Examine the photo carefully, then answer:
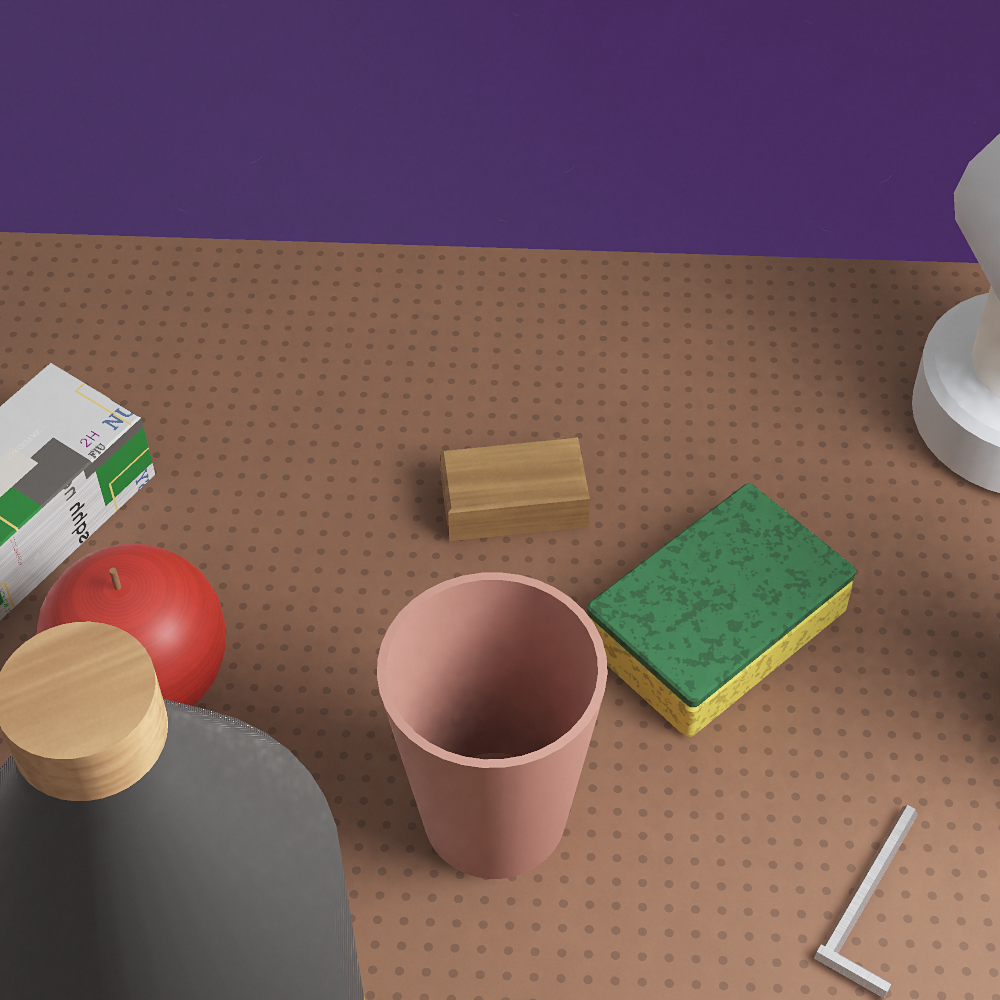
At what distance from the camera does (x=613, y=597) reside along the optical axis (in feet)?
2.315

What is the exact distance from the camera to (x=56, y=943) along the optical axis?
375 millimetres

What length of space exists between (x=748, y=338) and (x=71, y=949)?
0.513 m

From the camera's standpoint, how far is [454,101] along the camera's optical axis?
2.286 m

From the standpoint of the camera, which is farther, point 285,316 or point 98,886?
point 285,316

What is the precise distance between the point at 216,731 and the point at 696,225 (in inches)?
71.55

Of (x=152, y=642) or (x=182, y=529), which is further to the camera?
(x=182, y=529)

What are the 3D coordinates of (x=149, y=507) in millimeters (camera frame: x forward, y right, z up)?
(768, -143, -3)

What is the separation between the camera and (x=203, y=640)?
67.4cm

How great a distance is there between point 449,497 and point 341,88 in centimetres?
164.6

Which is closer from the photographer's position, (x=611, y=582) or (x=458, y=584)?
(x=458, y=584)

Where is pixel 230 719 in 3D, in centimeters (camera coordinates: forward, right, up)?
(42.5, -6.1, -5.0)

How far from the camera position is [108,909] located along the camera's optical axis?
0.370 metres

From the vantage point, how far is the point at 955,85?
229.8 centimetres

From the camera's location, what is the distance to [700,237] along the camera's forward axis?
214.2 centimetres

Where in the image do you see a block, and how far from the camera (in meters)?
(514, 489), 0.745 meters

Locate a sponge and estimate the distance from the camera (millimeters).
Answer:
(720, 608), 702 millimeters

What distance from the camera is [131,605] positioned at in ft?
2.177

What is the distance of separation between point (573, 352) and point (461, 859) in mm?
253
